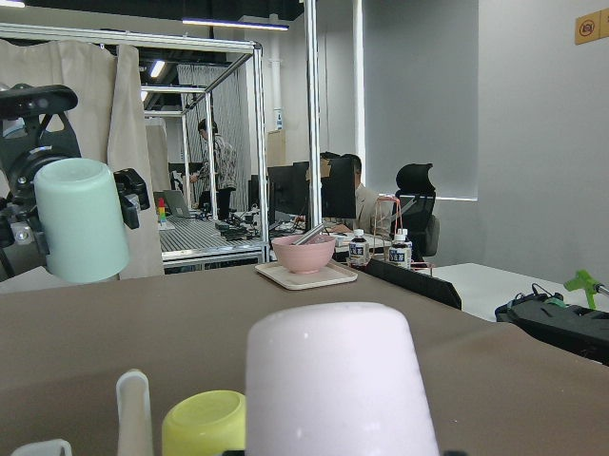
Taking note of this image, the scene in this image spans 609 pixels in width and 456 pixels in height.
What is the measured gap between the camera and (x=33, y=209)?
397 millimetres

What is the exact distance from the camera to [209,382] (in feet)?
2.167

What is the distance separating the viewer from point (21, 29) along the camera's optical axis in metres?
1.632

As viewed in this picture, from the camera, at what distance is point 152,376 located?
685 millimetres

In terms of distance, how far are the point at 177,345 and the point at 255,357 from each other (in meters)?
0.727

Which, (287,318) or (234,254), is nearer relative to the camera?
(287,318)

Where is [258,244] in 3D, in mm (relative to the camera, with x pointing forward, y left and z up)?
(2092, 225, -86)

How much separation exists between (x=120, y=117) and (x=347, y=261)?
1.109 meters

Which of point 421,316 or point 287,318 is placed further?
point 421,316

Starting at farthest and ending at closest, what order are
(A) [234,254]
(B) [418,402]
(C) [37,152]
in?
(A) [234,254], (C) [37,152], (B) [418,402]

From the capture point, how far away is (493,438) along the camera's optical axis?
1.632ft

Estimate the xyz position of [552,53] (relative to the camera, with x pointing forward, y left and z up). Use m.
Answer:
(2.788, -1.568, 1.102)

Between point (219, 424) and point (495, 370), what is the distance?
0.529m

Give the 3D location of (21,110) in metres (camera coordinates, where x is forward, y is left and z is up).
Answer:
(0.428, 0.277, 0.113)

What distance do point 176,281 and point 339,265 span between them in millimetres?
499

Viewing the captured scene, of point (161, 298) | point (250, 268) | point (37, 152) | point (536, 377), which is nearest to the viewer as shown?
point (37, 152)

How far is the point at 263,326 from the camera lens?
0.461 ft

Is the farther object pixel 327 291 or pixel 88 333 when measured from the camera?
pixel 327 291

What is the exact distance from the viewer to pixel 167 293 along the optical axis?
1.170 meters

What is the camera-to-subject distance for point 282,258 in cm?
130.3

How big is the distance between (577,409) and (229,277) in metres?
0.959

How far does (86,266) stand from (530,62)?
325.5cm

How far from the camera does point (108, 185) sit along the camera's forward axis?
1.321 feet
